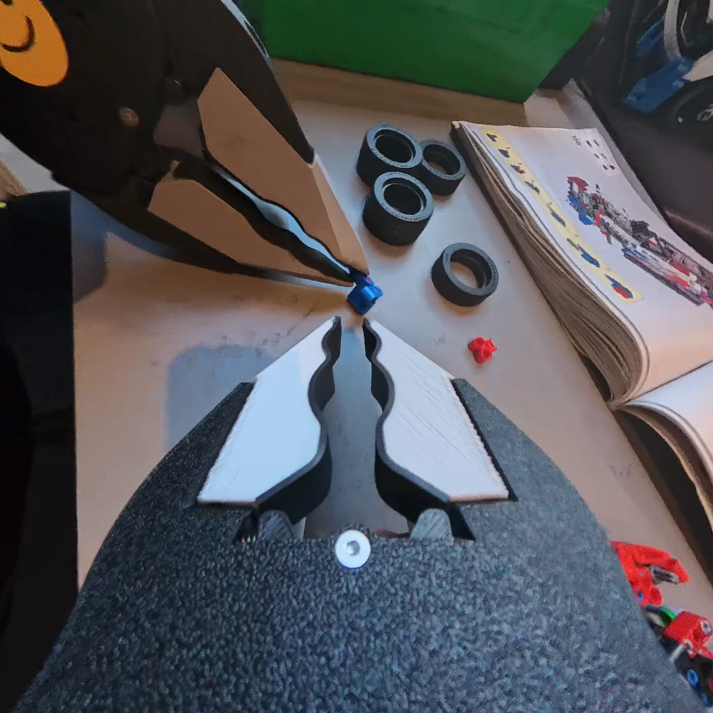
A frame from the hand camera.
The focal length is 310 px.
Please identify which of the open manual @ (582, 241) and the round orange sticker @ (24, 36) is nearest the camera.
The round orange sticker.
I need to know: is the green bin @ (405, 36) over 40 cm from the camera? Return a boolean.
False
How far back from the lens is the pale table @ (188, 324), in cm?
Approximately 15.4 cm.
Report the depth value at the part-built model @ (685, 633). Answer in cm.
Approximately 13.8 cm.
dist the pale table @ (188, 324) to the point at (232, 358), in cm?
Approximately 2.8 cm.
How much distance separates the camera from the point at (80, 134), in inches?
Approximately 4.2 in.
